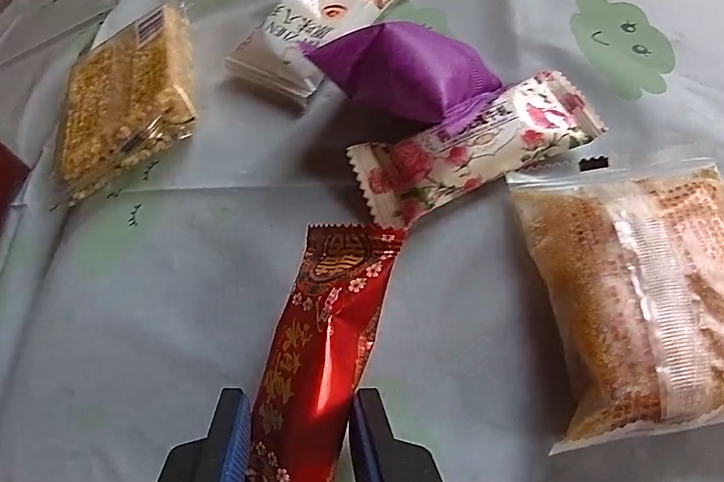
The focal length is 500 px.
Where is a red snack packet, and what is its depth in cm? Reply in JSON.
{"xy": [325, 334], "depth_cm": 11.6}
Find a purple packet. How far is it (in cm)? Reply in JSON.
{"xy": [406, 71], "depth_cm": 13.7}
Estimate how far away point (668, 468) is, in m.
0.095
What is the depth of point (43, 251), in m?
0.218
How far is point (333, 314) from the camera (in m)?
0.118
